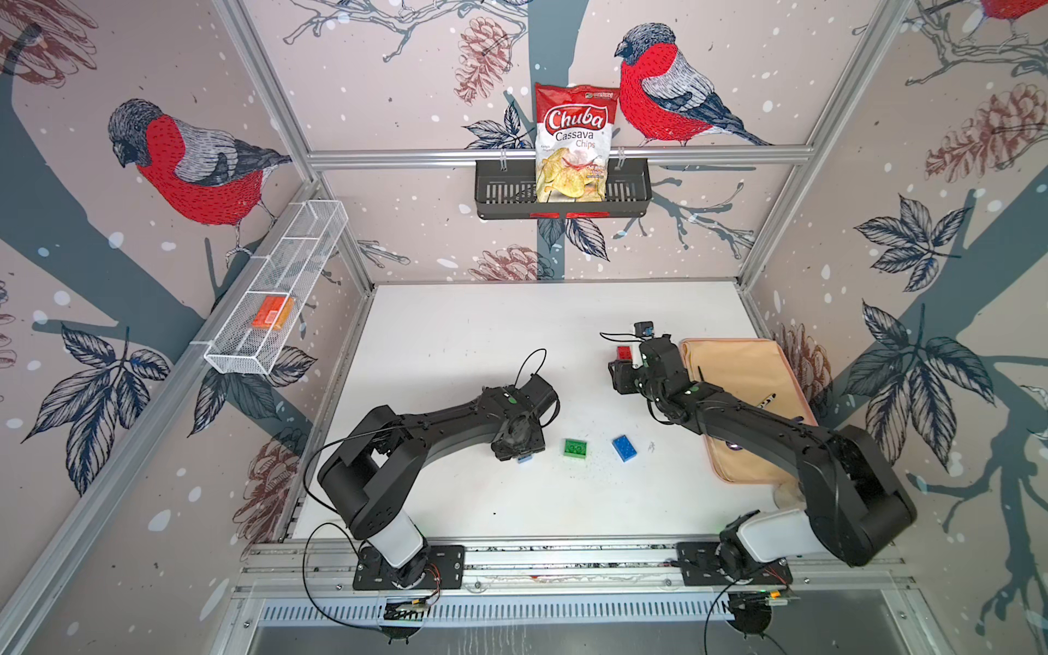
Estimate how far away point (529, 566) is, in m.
0.758
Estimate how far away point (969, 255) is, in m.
0.629
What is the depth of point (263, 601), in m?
0.720
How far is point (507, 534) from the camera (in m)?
0.789
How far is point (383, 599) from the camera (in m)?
0.724
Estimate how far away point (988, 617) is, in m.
0.617
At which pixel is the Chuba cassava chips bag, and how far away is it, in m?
(574, 124), 0.864 m
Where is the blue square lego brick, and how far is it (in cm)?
(624, 448), 87.7 cm
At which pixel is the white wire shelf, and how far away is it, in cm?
(248, 335), 71.6 cm
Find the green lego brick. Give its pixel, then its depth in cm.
(575, 448), 89.4 cm
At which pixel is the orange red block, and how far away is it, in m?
(272, 313), 0.723 m
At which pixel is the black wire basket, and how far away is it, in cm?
(505, 189), 96.3 cm
